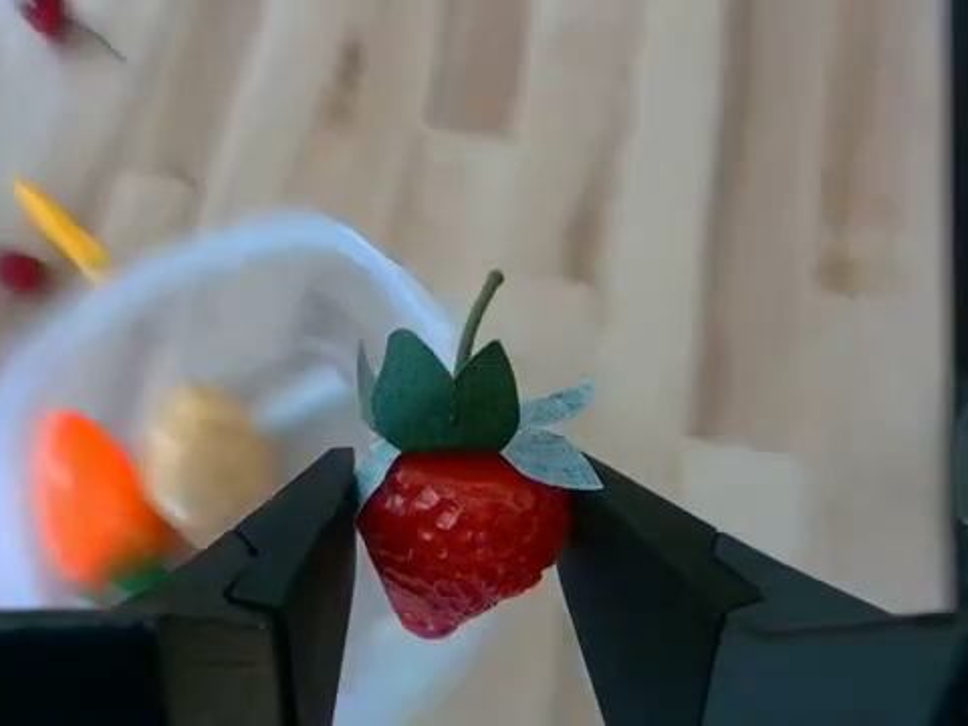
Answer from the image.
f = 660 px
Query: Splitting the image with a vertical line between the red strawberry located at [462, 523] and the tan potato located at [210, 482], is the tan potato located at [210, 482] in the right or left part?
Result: left
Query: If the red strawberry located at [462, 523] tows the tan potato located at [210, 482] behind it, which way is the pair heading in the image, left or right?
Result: right
